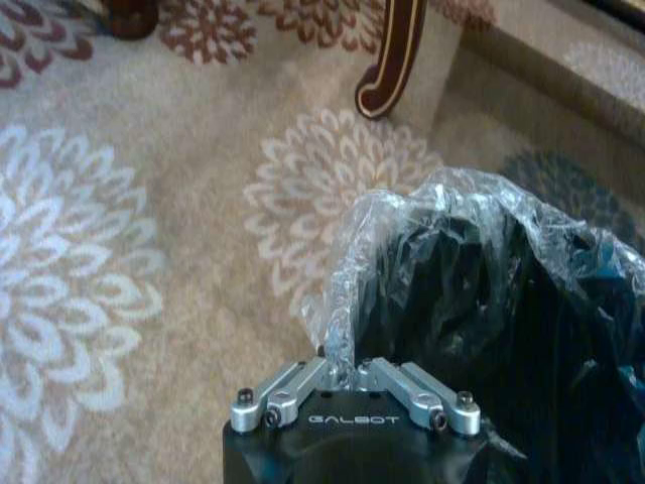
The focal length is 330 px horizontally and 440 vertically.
I wonder if the spot at (x=130, y=59) is further away from the camera than the spot at (x=498, y=342). Reply YES or NO.
Answer:
YES
The spot at (x=237, y=43) is how far from the camera?
Answer:
73.8 cm
What's the camera's distance to the spot at (x=81, y=360)?
Answer:
39.4 cm
